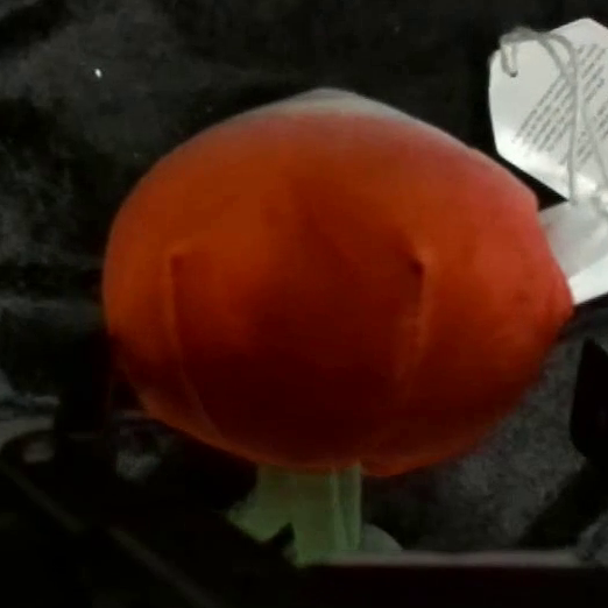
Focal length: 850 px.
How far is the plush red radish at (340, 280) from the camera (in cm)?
14.3
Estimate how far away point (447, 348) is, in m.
0.131
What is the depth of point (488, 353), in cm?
13.4
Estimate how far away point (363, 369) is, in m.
0.132
